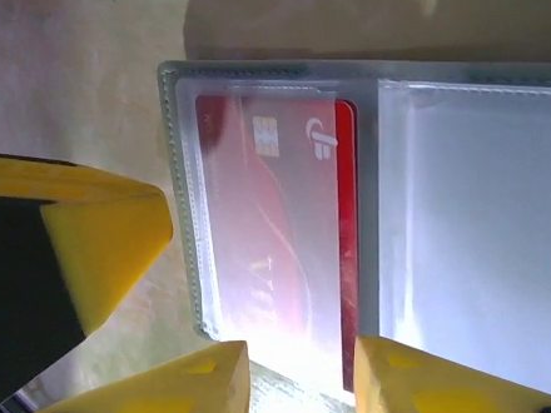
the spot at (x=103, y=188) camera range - 6 in.
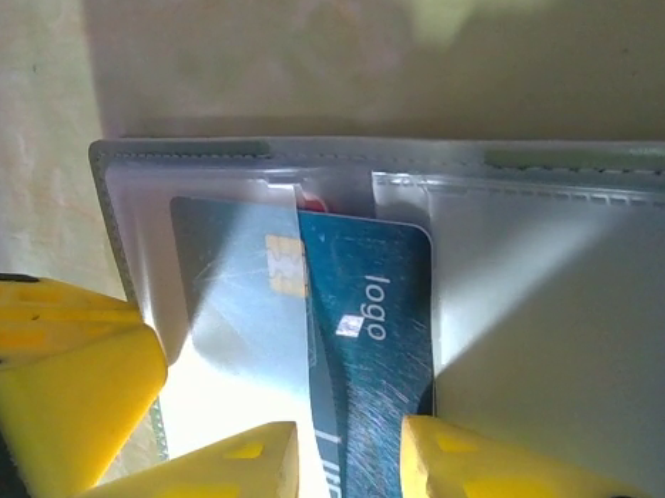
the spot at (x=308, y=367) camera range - 4 in.
